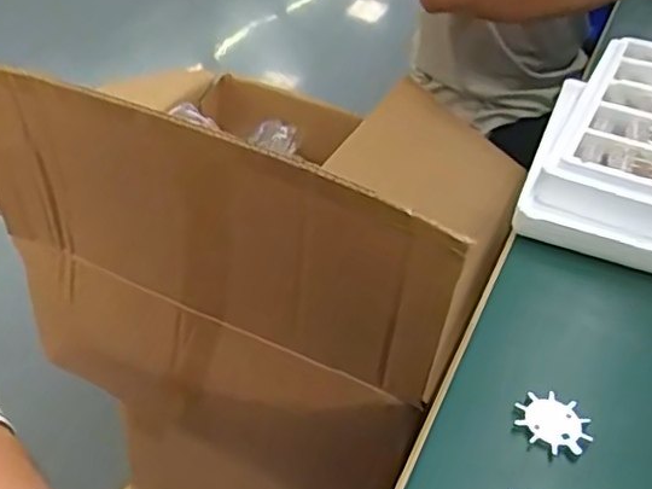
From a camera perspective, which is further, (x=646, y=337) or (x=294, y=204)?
(x=294, y=204)

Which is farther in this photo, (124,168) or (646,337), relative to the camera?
(124,168)

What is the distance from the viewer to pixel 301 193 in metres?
0.479

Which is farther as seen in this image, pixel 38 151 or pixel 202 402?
pixel 202 402

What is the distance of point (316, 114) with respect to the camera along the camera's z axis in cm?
94.6

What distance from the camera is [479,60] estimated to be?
117.6cm

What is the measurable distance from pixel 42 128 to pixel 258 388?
299 millimetres

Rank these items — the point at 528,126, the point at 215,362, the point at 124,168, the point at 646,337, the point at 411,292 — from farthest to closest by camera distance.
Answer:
the point at 528,126, the point at 215,362, the point at 124,168, the point at 411,292, the point at 646,337

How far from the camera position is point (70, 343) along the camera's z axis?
28.92 inches

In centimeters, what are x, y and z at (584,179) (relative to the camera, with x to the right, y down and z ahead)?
(18.9, -4.8, 51.3)

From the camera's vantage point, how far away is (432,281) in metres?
0.469

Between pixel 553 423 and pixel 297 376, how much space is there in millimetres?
273

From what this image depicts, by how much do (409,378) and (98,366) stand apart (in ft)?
1.189

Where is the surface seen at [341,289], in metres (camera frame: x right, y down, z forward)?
(0.011, 0.035, 0.527)

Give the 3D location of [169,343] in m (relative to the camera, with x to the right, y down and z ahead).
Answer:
(-0.153, 0.097, 0.656)

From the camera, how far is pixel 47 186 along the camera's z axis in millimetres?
613

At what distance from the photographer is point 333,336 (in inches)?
22.25

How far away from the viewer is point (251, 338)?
23.98 inches

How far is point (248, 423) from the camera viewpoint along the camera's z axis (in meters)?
0.653

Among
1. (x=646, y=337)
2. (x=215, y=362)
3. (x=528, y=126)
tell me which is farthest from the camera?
(x=528, y=126)

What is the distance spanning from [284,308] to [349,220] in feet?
0.441

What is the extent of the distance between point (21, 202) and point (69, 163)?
9.5cm

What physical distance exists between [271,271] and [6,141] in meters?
0.267
